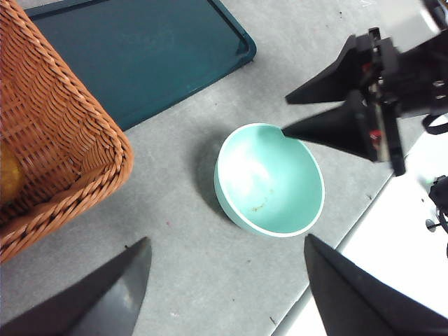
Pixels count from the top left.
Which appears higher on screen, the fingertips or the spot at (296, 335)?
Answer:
The fingertips
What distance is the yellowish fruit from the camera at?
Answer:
About 9.4 inches
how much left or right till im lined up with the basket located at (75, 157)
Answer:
Left by 5.5 inches
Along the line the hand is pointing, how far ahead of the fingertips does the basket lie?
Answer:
About 6.6 inches
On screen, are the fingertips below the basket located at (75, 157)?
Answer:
Yes
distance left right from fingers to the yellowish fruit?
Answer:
Left by 6.5 inches
